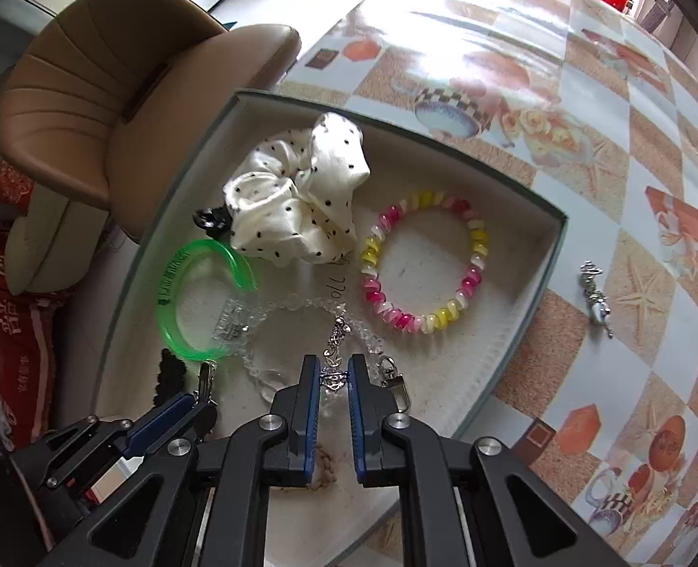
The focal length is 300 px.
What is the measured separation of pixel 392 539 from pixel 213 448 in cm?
14.8

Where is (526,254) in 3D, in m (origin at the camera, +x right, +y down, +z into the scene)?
(0.094, -0.015, 0.137)

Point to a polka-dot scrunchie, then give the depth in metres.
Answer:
[301, 201], 0.129 metres

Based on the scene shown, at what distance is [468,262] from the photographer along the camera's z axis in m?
0.145

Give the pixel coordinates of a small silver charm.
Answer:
(596,298)

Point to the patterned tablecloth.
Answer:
[631, 163]

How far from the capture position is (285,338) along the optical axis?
0.532 feet

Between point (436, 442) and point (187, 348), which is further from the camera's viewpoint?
point (187, 348)

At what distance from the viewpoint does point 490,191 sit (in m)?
0.130

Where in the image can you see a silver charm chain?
(336, 347)

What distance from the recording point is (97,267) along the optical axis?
1.055 meters

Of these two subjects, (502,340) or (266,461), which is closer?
(266,461)

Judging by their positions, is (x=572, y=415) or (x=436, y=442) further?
(x=572, y=415)

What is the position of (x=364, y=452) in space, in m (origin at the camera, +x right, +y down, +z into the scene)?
(0.005, 0.044, 0.069)

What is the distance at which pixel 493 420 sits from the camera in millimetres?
135

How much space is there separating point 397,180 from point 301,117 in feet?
0.236

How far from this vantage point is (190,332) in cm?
18.1

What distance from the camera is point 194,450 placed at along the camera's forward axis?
61mm

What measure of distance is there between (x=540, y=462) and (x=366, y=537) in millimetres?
105

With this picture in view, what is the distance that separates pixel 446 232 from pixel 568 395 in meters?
0.116

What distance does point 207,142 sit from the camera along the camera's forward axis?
0.553ft
